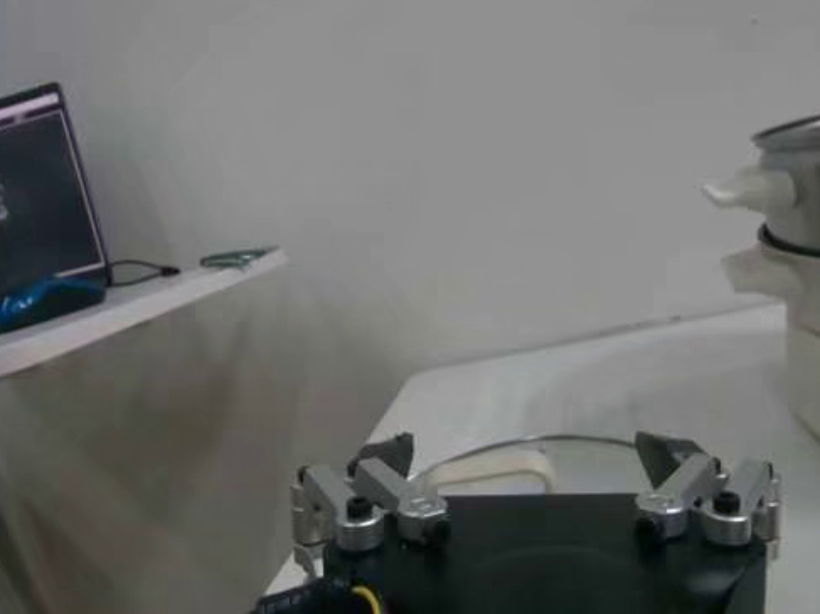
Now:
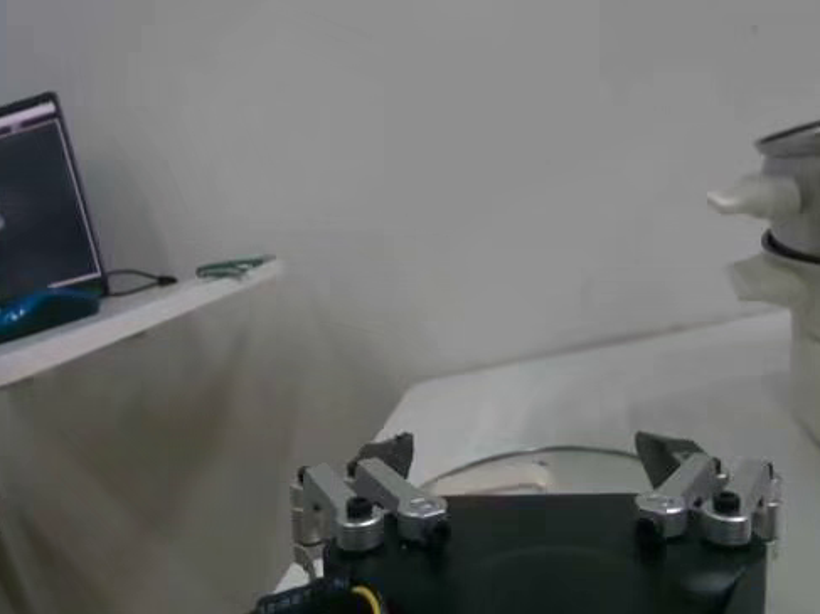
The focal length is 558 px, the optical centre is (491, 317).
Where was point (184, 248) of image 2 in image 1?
[187, 238]
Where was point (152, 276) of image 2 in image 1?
[155, 266]
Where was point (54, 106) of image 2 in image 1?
[58, 97]
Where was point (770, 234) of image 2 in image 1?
[765, 227]
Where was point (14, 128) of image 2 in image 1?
[18, 119]
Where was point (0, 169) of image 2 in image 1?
[4, 159]
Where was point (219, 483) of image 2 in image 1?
[222, 471]
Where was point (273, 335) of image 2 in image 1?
[275, 325]
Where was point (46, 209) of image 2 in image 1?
[49, 199]
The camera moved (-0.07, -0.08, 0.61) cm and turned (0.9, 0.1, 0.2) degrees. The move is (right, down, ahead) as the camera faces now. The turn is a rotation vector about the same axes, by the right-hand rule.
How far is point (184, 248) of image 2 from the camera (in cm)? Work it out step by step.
Match in image 1: (187, 238)
Lens distortion: small
Corrected for the turn = (187, 238) rotated by (-0.9, -0.1, -0.2) degrees = (186, 248)
Shift in x = 186 - 184 = 2 px, too small to triangulate
Estimated depth ≈ 79.0 cm
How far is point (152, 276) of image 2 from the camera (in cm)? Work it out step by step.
Match in image 1: (155, 266)
Lens distortion: small
Corrected for the turn = (155, 266) rotated by (-0.9, -0.1, -0.2) degrees = (154, 276)
Shift in x = 154 - 152 = 2 px, too small to triangulate
Estimated depth ≈ 78.4 cm
